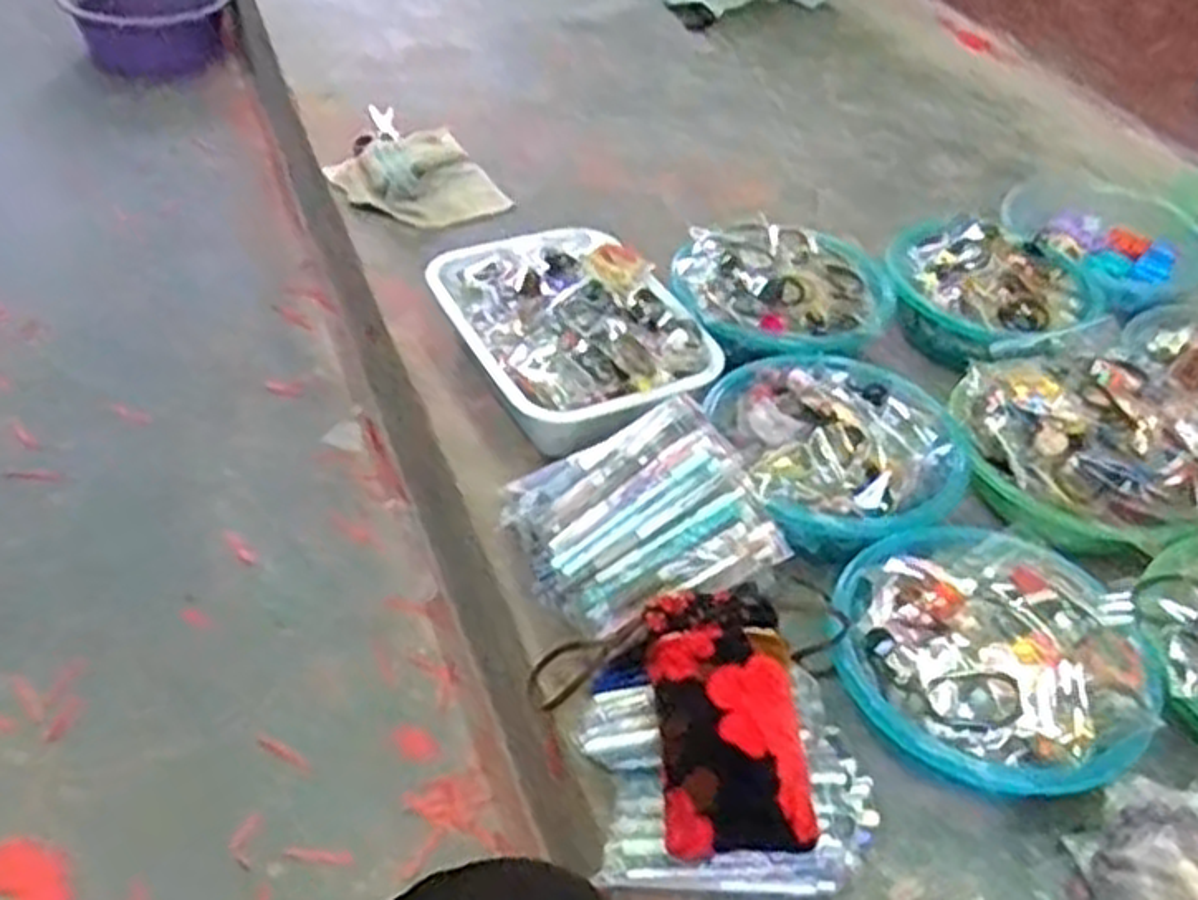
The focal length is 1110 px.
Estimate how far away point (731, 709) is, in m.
0.707
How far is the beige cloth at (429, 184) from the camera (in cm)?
129.9
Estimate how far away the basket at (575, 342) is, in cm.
106.5
